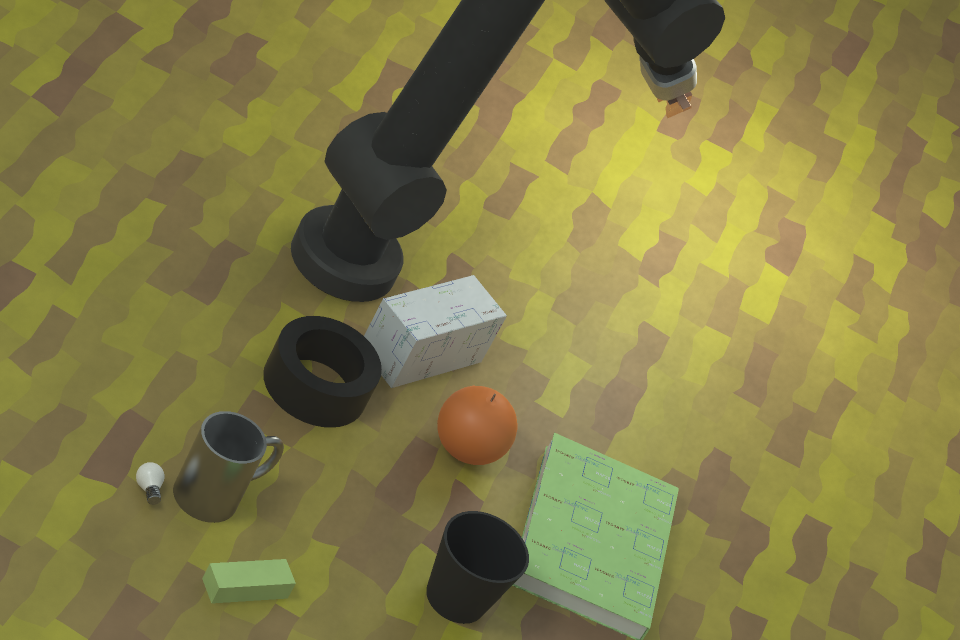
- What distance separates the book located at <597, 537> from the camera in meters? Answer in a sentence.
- The book located at <597, 537> appears at a camera distance of 2.82 m.
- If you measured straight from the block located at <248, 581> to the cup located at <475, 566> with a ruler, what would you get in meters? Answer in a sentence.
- From the block located at <248, 581> to the cup located at <475, 566> it is 0.26 m.
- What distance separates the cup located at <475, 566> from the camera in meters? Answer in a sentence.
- Relative to the camera, the cup located at <475, 566> sits at a depth of 2.73 m.
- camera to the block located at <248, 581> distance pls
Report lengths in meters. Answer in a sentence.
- Relative to the camera, the block located at <248, 581> sits at a depth of 2.59 m.
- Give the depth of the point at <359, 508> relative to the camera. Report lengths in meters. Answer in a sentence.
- The camera sees the point at <359, 508> at a depth of 2.75 m.
